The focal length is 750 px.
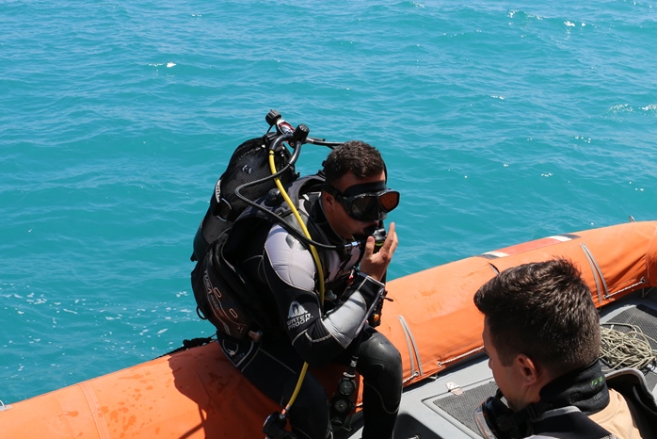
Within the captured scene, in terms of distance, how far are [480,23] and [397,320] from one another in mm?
11226

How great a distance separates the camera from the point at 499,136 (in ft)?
31.2

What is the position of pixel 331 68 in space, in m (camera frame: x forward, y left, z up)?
(11.58, -0.05, 2.30)

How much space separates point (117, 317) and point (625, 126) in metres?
7.14

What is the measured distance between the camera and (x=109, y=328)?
6.04 metres

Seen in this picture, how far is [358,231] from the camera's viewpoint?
278 cm

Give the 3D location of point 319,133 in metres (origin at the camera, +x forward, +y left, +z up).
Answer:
(9.36, 0.11, 1.06)

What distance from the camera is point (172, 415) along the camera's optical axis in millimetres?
2903

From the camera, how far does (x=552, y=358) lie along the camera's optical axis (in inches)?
60.9

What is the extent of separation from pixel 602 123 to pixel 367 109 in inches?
123

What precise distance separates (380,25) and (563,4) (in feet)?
14.2

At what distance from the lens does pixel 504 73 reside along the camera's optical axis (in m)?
11.7

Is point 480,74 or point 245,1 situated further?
point 245,1

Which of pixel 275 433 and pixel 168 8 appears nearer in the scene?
pixel 275 433

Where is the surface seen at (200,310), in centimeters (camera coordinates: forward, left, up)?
(307, 52, -37)

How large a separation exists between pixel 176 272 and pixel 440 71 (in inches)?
248

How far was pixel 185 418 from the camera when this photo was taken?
9.55 feet

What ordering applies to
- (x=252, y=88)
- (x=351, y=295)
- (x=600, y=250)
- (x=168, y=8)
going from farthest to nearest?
(x=168, y=8) > (x=252, y=88) > (x=600, y=250) > (x=351, y=295)

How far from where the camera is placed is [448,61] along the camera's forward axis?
39.3 feet

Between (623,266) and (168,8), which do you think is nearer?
(623,266)

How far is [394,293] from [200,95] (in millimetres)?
7341

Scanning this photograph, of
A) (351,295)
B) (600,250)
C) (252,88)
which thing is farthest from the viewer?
(252,88)

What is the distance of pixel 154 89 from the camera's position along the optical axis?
10.5 m
